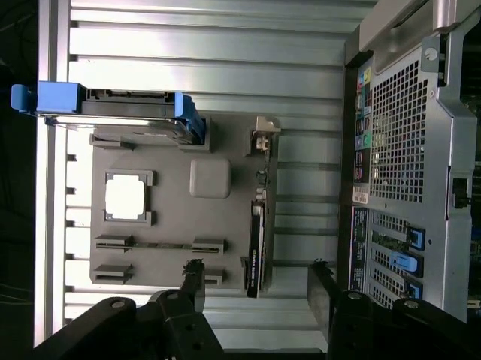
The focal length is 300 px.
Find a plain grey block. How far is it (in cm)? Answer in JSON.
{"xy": [209, 172], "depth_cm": 21.0}
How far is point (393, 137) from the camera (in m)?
0.260
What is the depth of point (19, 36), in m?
1.213
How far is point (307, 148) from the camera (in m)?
0.355
